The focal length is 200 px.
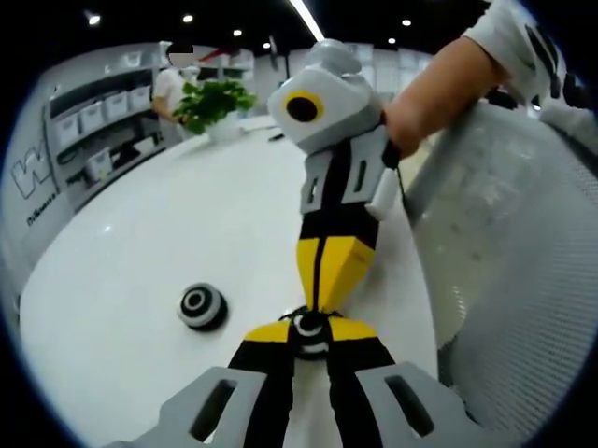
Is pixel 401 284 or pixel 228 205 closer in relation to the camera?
pixel 401 284

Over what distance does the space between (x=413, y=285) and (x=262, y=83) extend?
5.543m

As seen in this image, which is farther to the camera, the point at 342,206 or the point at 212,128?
the point at 212,128

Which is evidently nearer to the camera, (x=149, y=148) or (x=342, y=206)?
(x=342, y=206)

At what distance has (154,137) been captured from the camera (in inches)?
72.09

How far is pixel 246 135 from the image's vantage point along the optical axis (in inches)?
31.23

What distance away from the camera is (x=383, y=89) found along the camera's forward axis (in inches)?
148.13

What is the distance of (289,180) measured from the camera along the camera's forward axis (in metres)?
0.346

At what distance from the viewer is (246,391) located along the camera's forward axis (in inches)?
1.79

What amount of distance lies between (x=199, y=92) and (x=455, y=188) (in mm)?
866

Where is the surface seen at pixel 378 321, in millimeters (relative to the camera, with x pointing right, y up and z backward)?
(57, -71, -136)

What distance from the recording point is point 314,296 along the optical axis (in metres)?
0.124

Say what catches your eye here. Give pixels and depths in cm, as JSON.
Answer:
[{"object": "small metal wheel", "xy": [310, 334], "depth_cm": 11.5}]

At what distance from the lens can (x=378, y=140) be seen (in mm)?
121

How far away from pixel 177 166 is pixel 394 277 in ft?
2.281

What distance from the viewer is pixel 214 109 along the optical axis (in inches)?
23.81

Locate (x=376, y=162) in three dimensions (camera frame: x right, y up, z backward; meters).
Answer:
(0.045, 0.043, -0.117)

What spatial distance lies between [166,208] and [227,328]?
290mm
